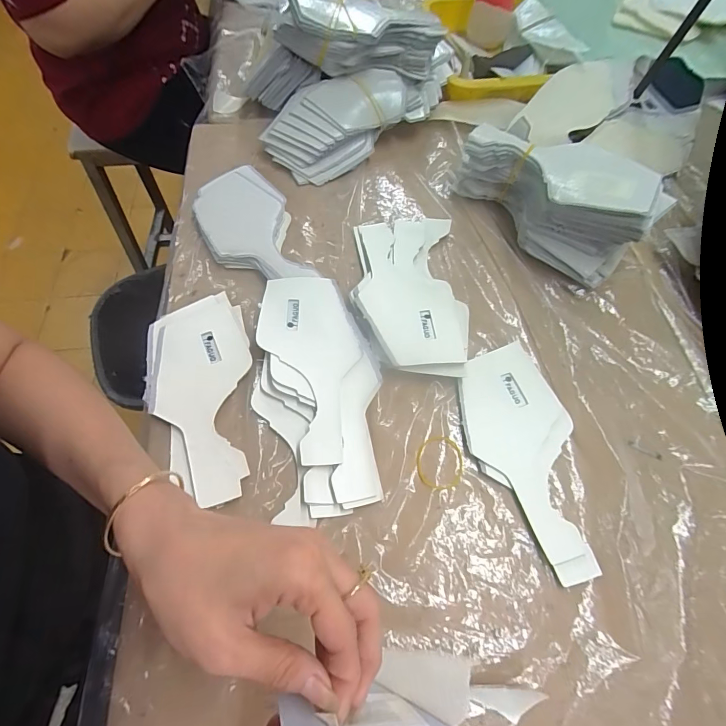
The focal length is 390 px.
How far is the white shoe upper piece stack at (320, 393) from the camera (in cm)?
36.4
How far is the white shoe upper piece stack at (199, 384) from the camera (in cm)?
36.4
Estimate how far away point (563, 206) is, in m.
0.381
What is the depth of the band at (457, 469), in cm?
34.8
